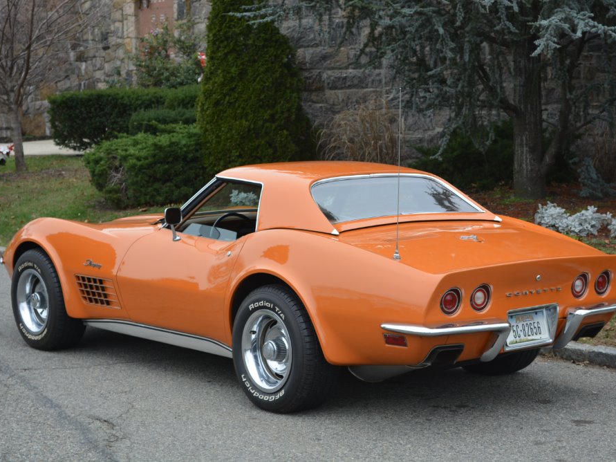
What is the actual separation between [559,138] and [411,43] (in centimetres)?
251

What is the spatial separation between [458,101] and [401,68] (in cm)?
80

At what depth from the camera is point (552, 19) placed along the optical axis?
27.6 ft

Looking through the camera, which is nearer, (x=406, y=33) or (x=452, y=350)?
(x=452, y=350)

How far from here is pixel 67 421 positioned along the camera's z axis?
15.6 feet

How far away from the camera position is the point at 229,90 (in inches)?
533

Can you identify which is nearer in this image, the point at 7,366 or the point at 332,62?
the point at 7,366

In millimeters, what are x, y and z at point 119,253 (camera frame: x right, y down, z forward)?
(-1248, 149, 5860)

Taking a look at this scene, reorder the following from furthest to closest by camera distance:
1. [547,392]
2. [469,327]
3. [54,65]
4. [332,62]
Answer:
[54,65]
[332,62]
[547,392]
[469,327]

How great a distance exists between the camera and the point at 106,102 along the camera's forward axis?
62.4 feet

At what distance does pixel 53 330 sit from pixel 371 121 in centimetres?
799

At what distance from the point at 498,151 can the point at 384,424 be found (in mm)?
8654

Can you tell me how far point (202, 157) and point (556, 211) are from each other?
5.97m

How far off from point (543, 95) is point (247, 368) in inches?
379

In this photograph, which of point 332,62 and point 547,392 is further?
point 332,62

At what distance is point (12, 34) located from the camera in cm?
1654

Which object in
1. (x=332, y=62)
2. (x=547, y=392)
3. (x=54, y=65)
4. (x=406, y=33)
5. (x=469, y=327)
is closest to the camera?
(x=469, y=327)

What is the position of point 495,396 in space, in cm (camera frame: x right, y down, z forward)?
(111, 98, 519)

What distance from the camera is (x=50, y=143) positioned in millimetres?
24422

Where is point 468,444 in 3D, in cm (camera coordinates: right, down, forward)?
(79, 105, 432)

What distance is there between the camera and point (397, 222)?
491 centimetres

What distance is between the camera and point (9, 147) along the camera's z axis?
18.9 m

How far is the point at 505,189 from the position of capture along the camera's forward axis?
1226 cm
